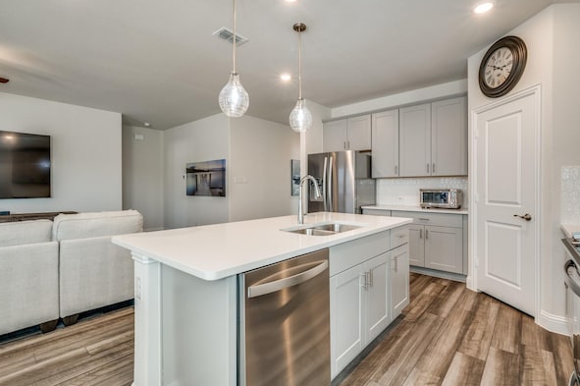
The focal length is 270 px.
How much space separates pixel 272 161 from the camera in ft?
19.1

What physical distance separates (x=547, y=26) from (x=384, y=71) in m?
1.47

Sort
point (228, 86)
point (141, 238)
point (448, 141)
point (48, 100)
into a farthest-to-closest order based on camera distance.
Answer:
point (48, 100)
point (448, 141)
point (228, 86)
point (141, 238)

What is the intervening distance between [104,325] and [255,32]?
2.90 m

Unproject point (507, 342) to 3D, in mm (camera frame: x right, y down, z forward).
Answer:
(1636, 1118, 2076)

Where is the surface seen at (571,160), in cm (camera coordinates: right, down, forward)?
(222, -26, 216)

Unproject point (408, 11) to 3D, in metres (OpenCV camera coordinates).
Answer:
(0.96, -1.47, 2.19)

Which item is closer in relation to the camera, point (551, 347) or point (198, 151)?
point (551, 347)

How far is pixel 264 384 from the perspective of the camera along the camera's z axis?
3.90 ft

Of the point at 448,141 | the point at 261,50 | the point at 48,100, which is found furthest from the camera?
the point at 48,100

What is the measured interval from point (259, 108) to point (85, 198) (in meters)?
3.44

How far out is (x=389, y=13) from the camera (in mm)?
2206

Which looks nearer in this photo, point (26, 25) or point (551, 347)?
point (551, 347)

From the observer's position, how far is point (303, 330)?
53.7 inches

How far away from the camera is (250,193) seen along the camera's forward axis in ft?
17.8

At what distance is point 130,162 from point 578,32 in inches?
284

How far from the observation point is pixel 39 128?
14.4 feet

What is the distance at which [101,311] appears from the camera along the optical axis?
2.64 metres

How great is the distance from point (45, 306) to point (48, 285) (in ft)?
0.56

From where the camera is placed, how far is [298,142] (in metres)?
6.46

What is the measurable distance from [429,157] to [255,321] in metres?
3.47

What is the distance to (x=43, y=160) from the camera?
434 cm

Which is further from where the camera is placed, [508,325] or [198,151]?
[198,151]
